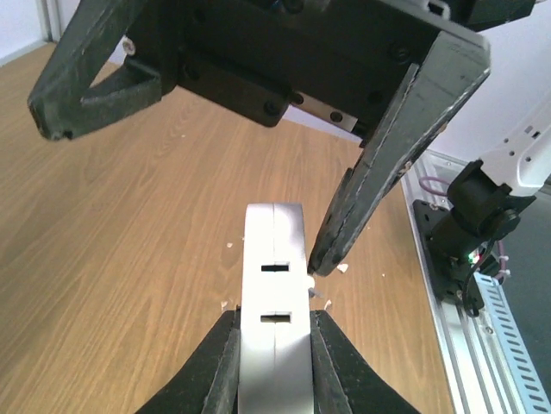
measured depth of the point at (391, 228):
52.5 cm
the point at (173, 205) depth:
43.1 cm
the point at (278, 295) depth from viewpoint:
8.1 cm
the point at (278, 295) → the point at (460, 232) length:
46.5 cm
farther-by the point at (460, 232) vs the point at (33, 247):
13.1 cm
